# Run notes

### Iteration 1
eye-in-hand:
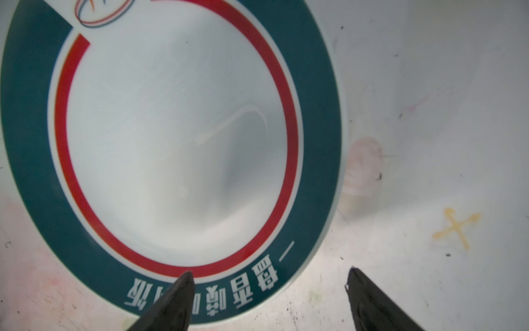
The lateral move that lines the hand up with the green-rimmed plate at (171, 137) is 0.063 m to the left.
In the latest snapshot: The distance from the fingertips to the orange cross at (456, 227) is 0.115 m.

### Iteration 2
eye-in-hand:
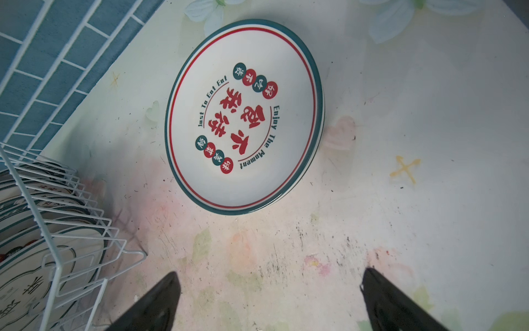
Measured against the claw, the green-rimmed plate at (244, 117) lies left.
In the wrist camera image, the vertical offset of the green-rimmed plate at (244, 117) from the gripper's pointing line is 0.043 m up.

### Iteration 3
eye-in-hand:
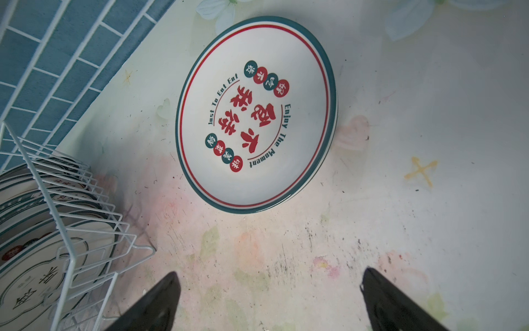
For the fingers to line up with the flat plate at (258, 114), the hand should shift 0.010 m to the left.

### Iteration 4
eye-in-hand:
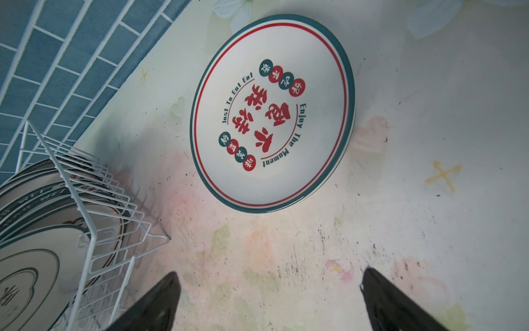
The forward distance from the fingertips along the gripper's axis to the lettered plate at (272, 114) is 0.160 m.

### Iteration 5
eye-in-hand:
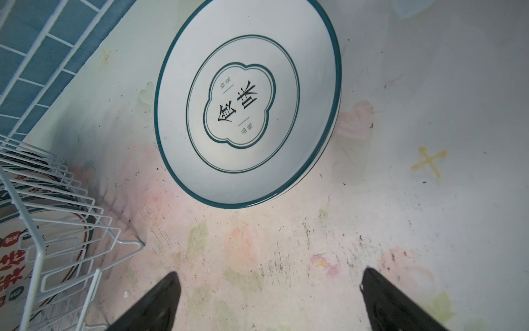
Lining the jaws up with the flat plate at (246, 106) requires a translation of 0.021 m to the left and 0.058 m up.
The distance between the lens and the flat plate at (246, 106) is 0.196 m.

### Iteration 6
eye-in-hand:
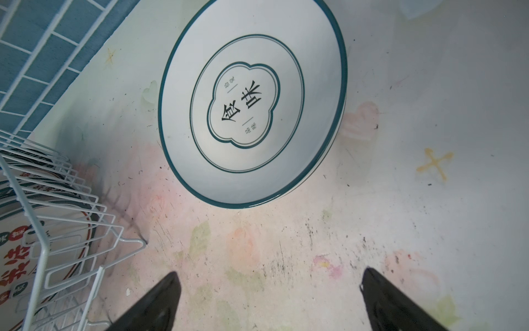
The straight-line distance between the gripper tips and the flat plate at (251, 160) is 0.120 m.
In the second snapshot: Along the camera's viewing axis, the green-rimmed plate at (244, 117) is 0.221 m out.
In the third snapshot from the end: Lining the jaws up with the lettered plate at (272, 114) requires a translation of 0.007 m to the right and 0.047 m up.
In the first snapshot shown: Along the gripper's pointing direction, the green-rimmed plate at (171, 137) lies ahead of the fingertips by 0.059 m.
